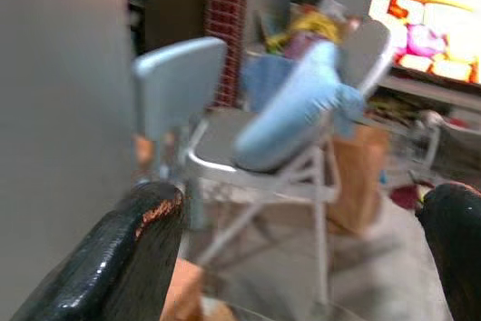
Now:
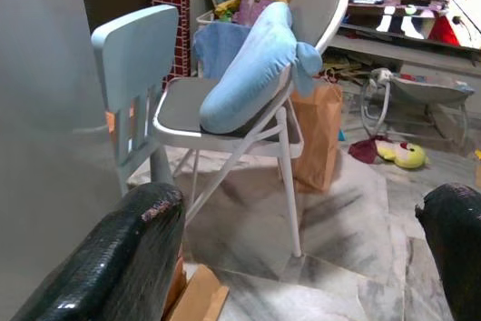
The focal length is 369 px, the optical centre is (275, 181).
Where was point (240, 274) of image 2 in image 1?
[260, 316]
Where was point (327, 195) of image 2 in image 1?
[362, 241]
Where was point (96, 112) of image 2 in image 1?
[129, 140]
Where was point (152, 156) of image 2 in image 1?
[186, 183]
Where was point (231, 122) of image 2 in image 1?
[264, 159]
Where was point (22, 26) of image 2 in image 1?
[61, 57]
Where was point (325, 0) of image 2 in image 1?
[372, 44]
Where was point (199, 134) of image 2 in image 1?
[231, 168]
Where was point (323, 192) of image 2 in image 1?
[358, 236]
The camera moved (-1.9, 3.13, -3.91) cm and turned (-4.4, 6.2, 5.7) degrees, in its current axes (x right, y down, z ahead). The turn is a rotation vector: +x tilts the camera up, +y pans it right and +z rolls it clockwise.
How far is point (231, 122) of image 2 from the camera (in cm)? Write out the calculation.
Same point in image 1: (264, 159)
Lens distortion: small
With the camera's turn undone = (264, 159) rotated by (4.4, -6.2, -5.7) degrees = (220, 133)
Disparity in x = 220 - 231 = -11 px
Pixels from centre = 220 - 275 = -55 px
Depth = (focal length * move right - pixels from centre * move ahead) / disparity = (369 * (-1.9) - (-55) * (-3.91)) / (-11) = (-701.1 - 215.05) / (-11) = -916.15 / (-11) = 83.3 cm
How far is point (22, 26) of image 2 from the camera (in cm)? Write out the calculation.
Same point in image 1: (61, 57)
Lens distortion: small
With the camera's turn undone = (61, 57) rotated by (4.4, -6.2, -5.7) degrees = (-18, 40)
Disparity in x = -18 - 22 = -40 px
Pixels from centre = -18 - 275 = -293 px
Depth = (focal length * move right - pixels from centre * move ahead) / disparity = (369 * (-1.9) - (-293) * (-3.91)) / (-40) = (-701.1 - 1145.63) / (-40) = -1846.73 / (-40) = 46.2 cm
